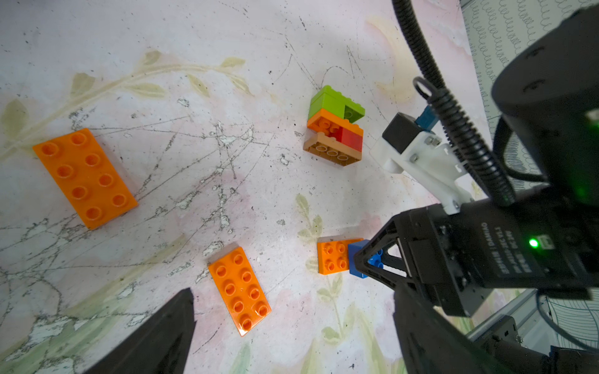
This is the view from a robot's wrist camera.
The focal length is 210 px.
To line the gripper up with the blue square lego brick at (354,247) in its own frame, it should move 0.067 meters right and 0.080 meters down.
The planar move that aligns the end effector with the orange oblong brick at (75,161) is 0.157 meters left and 0.032 meters up.
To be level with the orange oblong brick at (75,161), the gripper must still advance 0.078 meters.
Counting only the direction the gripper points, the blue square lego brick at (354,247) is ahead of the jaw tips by 0.118 meters.
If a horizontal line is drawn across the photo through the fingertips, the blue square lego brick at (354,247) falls above it.
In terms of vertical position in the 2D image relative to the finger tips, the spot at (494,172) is further up.
